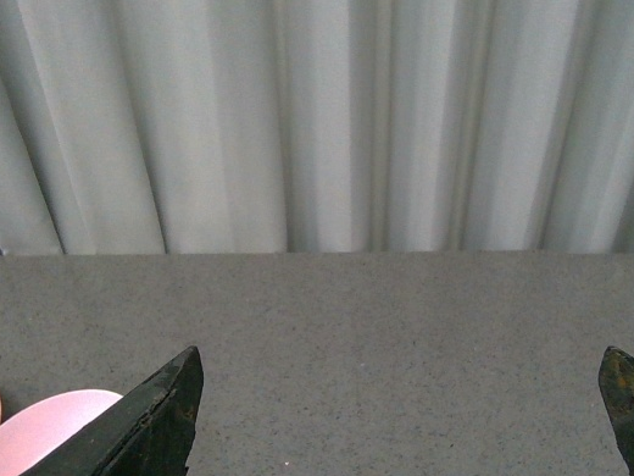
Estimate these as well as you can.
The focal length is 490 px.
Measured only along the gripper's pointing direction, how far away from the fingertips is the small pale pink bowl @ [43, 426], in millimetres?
191

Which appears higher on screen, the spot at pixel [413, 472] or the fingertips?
the fingertips

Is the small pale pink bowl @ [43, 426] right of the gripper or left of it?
left

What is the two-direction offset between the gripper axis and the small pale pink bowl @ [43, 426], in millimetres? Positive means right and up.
(-260, -251)

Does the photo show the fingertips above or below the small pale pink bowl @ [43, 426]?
above

